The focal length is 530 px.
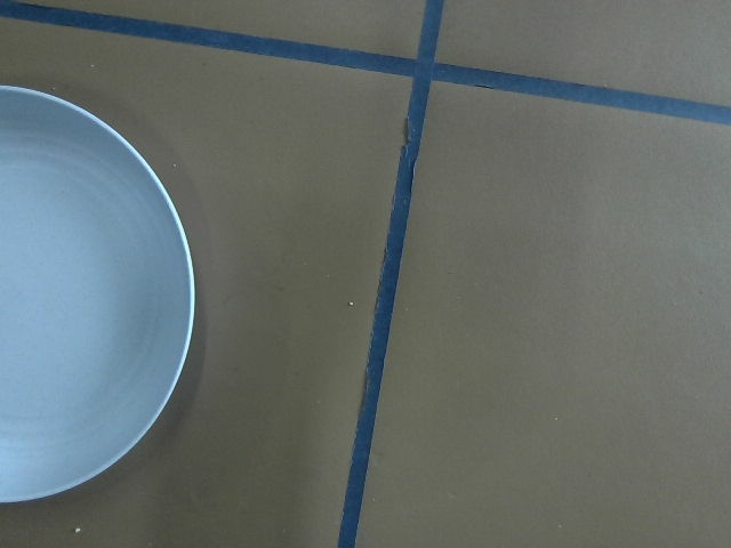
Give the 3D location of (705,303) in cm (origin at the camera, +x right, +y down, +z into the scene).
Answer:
(19.7, 1.8, 30.6)

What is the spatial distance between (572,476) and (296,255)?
208mm

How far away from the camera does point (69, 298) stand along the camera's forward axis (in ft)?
1.01

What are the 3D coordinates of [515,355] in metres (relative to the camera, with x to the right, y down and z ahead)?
(0.087, 0.049, 0.309)

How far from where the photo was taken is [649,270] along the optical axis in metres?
0.31

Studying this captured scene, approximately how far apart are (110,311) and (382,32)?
0.739 ft

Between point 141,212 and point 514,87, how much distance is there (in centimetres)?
22.6

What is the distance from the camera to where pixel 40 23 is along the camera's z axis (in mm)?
309

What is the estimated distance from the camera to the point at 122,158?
295 millimetres

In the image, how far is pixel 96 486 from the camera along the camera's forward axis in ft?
1.04

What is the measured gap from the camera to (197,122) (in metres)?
0.31

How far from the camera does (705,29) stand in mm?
302

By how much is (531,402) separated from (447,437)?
5.4 centimetres

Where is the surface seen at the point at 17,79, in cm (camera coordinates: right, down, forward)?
(-20.6, -11.4, 31.1)

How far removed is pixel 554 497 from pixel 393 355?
0.13m

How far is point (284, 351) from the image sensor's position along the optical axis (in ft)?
1.02

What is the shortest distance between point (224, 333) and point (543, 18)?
26.0 cm

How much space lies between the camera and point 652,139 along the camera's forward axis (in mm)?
304
